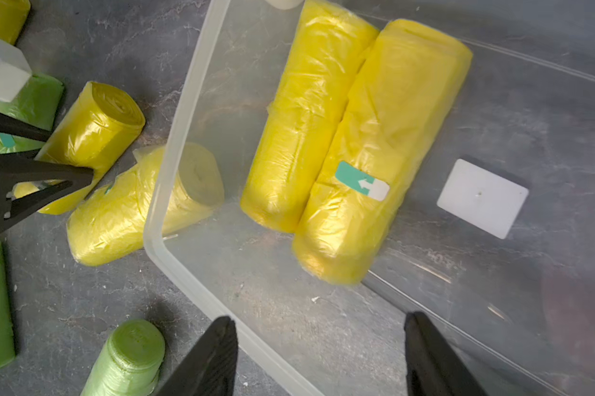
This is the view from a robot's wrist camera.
<question>How far must the end effector move forward until its tips are level with the yellow roll at 332,42 (millimeters)? No need to be exact. Just the number.</question>
<answer>132</answer>
<question>How much do I need to move up or down, in my own frame, to center the gripper on the yellow roll at 332,42 (millimeters)? No need to be exact. Just the number. Count up as positive.</question>
<answer>62</answer>
